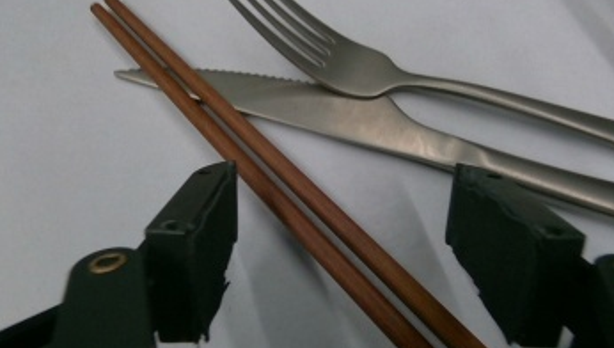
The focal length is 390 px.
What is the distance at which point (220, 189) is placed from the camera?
0.266 ft

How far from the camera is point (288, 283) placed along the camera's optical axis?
0.112 m

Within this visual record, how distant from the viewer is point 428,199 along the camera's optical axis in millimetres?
120

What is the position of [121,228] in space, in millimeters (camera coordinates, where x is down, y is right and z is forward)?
(17, -57, 118)

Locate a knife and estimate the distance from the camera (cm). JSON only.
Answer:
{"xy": [391, 128], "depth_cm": 12.6}

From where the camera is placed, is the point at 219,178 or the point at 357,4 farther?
the point at 357,4

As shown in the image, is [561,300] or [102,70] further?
[102,70]

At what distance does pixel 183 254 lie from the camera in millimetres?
64

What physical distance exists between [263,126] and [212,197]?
56 mm

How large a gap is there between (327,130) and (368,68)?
1.08 inches

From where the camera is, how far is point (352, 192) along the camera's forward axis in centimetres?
12.1

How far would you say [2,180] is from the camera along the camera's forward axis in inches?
4.86

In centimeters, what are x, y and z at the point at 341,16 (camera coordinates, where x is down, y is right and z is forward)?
(-5.9, 1.3, 14.2)

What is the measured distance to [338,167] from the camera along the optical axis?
12.4 centimetres

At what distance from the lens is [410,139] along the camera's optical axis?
0.124 metres

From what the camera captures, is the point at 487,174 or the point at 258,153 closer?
the point at 487,174

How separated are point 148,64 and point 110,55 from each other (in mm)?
16

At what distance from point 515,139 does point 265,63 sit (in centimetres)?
8.9
